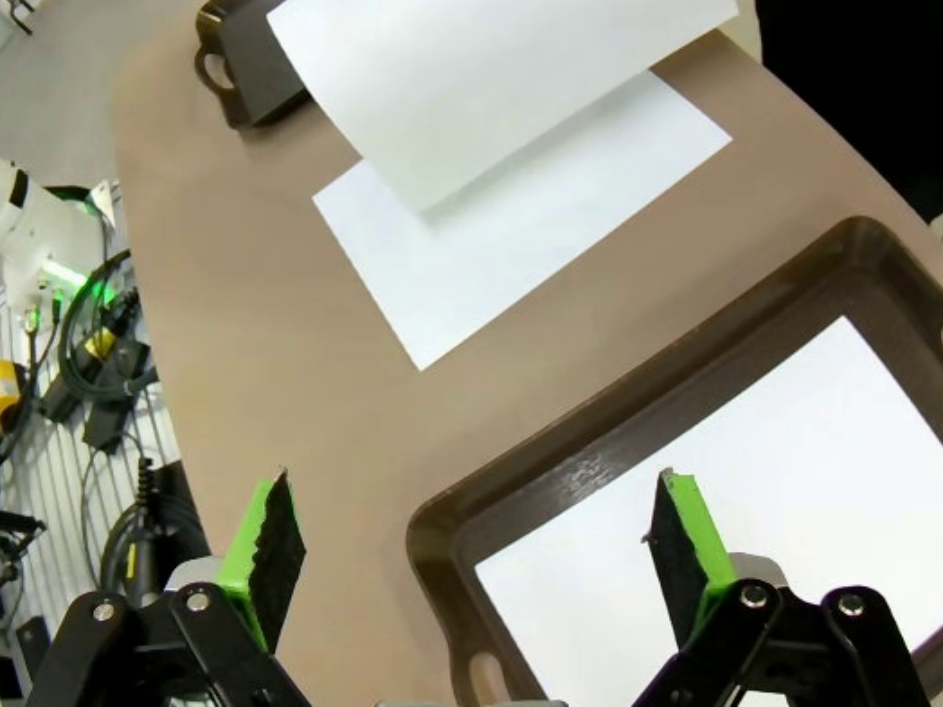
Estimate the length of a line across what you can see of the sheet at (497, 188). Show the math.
Physical span ≈ 29.9 cm
Endpoints: (366, 284), (653, 76)
Span in pixels = √((653 − 366)² + (284 − 76)²) = 354 px
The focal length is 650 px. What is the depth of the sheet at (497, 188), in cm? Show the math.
Depth = focal length × physical span / span in pixels = 650 × 29.9 / 354 = 54.9 cm
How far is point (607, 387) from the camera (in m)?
0.40
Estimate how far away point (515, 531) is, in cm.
40.3
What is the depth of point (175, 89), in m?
0.74
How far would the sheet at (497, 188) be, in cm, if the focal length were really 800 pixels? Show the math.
Depth = focal length × physical span / span in pixels = 800 × 29.9 / 354 = 67.6 cm
